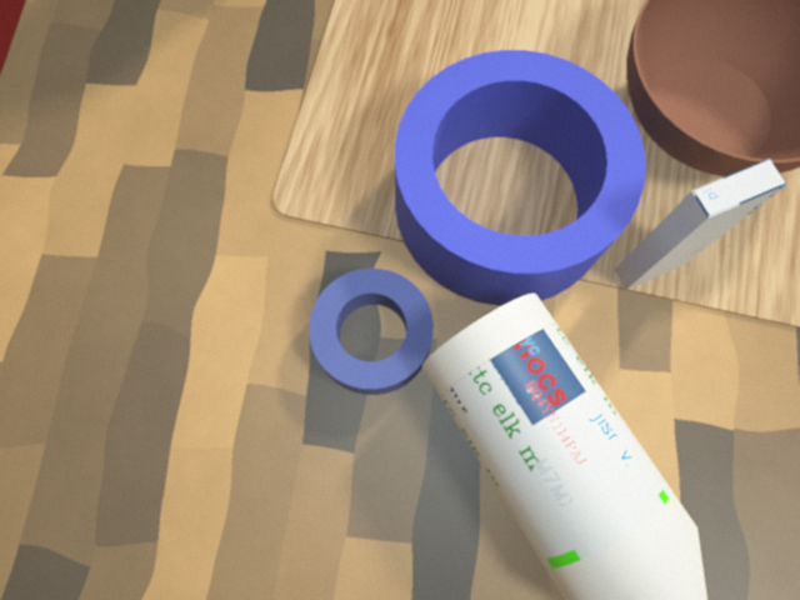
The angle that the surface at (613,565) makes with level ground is 25 degrees.
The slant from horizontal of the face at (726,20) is 58 degrees.
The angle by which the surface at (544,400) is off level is 1 degree.
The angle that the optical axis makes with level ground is 73 degrees.
